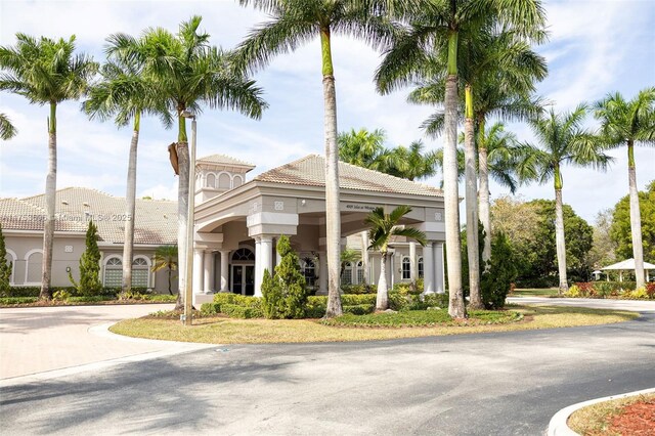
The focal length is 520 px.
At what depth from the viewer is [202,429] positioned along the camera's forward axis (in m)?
5.96

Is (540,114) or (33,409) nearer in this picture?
(33,409)

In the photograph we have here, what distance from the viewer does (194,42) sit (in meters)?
20.7

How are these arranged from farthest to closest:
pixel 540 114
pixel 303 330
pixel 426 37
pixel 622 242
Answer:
1. pixel 622 242
2. pixel 540 114
3. pixel 426 37
4. pixel 303 330

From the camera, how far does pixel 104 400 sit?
7414 millimetres

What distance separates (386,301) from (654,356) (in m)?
10.7

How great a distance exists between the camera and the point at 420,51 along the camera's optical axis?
19422mm

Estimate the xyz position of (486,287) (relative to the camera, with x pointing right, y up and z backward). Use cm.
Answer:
(639, -277, -2069)

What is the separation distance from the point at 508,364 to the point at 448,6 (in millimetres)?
12788

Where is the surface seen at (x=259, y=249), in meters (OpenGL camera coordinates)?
(-2.78, -1.27, -21.02)

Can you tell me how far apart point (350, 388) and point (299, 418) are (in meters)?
1.65

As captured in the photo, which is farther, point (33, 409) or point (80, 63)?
point (80, 63)

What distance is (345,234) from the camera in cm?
3097

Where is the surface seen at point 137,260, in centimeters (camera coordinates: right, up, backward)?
(-1320, -295, -3584)

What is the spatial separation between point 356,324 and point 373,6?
10.2m

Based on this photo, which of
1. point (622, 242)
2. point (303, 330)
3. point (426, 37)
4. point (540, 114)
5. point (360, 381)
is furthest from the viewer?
point (622, 242)

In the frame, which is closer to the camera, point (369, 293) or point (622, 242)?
point (369, 293)

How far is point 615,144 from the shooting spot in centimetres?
3347

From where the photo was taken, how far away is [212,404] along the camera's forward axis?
707 centimetres

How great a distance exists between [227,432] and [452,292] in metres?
12.4

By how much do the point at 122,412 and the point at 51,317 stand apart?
645 inches

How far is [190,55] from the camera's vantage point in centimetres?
2058

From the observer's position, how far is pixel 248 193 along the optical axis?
2167 cm
